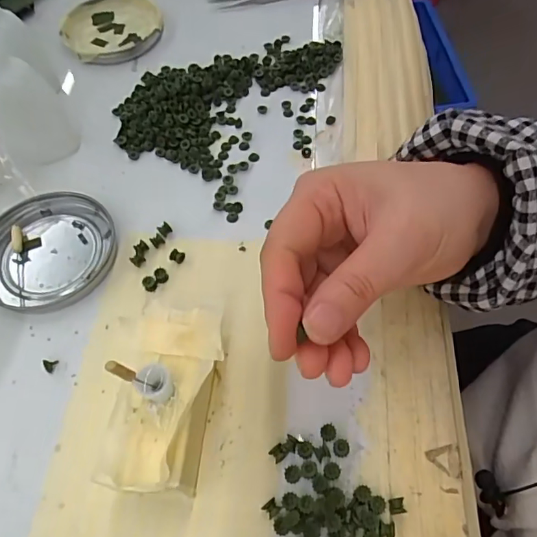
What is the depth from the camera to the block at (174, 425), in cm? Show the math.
Opposite edges: (174, 308), (148, 492)
Real span across the line of sight: about 8.6 cm
Apparent span = sqrt((174 - 148)^2 + (492 - 308)^2) = 186 px
Focal length: about 470 px
Depth = focal length * real span / apparent span = 470 * 8.6 / 186 = 21.7 cm
